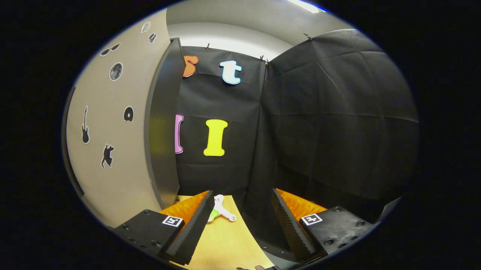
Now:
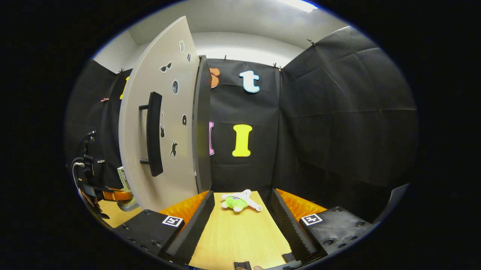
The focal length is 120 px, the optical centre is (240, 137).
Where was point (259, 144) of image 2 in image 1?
[235, 143]
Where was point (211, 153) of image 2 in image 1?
[178, 151]
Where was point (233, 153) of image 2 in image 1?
[205, 152]
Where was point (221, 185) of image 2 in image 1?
[192, 187]
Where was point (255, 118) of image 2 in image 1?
[232, 113]
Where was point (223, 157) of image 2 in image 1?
[192, 156]
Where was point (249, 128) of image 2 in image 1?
[224, 124]
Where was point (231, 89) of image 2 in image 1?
[208, 80]
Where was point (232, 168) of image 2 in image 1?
[203, 169]
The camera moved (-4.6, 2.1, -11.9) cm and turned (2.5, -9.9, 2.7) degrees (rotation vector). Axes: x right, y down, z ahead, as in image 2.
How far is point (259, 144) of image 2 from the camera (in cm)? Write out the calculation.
In image 1: (235, 143)
Lens distortion: small
With the camera's turn undone = (235, 143) rotated by (-2.5, 9.9, -2.7) degrees = (256, 148)
Shift in y = 148 - 144 = 4 px, too small to triangulate
Depth ~ 103.0 cm
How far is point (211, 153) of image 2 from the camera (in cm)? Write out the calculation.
In image 1: (178, 151)
Lens distortion: too large to triangulate
Depth ~ 94.1 cm
